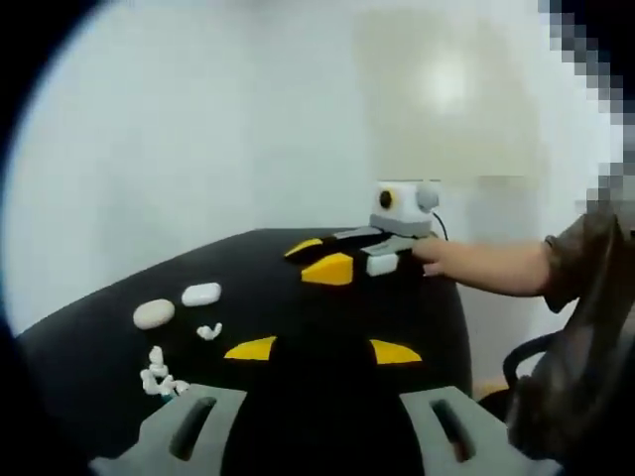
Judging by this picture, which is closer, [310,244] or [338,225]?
[310,244]

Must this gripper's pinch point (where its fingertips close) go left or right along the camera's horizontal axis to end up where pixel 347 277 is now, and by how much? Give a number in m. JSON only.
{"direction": "right", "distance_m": 0.025}

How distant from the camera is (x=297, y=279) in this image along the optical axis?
0.321 metres

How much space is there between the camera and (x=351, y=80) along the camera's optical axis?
0.573 meters

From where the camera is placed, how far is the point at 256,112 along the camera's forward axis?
0.731 meters

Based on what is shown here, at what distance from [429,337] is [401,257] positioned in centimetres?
9.4

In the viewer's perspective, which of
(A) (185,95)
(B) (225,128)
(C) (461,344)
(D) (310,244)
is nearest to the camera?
(C) (461,344)

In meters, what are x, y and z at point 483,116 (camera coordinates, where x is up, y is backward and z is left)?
(0.412, -0.437, -0.516)

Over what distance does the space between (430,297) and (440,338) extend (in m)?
0.076

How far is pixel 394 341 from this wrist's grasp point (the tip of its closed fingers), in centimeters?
8.2

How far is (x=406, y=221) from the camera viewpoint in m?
0.234

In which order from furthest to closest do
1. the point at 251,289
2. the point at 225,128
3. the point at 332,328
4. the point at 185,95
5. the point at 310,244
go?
1. the point at 225,128
2. the point at 185,95
3. the point at 251,289
4. the point at 310,244
5. the point at 332,328

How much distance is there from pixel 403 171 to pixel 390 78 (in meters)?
0.340

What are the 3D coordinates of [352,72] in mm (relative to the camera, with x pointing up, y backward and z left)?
(608, -561, -100)

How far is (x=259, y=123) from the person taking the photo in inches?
29.14

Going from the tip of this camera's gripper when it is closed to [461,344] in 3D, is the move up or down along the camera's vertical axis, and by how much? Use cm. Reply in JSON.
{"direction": "down", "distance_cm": 3.7}

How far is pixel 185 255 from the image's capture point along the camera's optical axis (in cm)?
53.9

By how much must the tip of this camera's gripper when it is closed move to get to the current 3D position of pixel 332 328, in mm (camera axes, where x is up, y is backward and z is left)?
(-31, -65, -10)

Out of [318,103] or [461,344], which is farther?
[318,103]

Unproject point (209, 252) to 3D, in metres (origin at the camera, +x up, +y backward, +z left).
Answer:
(-0.026, -0.539, 0.329)

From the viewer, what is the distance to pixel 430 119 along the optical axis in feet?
1.724

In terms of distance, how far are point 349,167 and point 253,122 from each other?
468mm

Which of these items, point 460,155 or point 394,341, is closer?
point 394,341

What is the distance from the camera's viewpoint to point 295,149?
0.724 metres

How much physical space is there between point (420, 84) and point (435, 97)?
6.7 centimetres

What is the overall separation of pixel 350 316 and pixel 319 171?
0.608 m

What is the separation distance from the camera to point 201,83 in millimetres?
499
